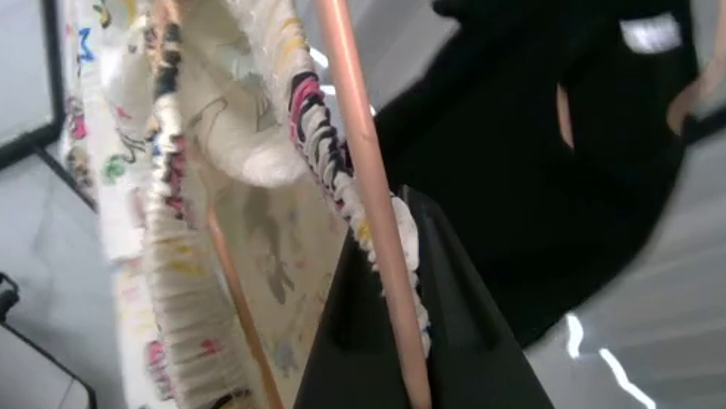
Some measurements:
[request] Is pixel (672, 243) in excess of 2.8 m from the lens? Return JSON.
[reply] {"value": false}
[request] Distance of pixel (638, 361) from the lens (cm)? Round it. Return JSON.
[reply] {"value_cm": 158}
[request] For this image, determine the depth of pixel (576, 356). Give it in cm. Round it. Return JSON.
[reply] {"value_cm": 162}
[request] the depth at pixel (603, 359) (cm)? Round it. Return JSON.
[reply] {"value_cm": 167}
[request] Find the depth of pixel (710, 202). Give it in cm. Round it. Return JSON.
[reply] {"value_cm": 115}
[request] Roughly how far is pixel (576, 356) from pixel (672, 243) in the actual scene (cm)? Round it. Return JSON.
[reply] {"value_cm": 55}
